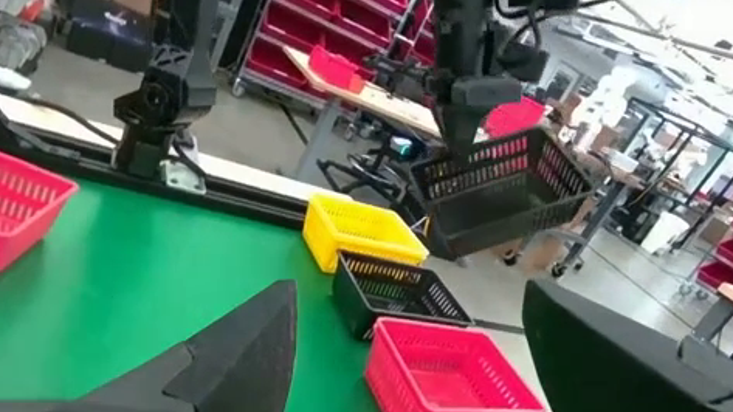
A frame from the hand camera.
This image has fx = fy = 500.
Question: What distance separates the point at (62,273) from the camera?
Answer: 0.42 m

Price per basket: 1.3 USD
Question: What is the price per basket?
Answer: 1.3 USD

Question: In this picture, how far from the camera is the point at (719,332)?
Answer: 2.30 m

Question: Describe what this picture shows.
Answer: A tilted view from a gripper camera shows pink, yellow and black plastic baskets on a green surface, with black robot arms, one of them holding up a black basket, in a cluttered workshop.

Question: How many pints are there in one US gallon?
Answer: 8 pints

Question: Depth reading at the point at (543,364)?
Answer: 0.10 m

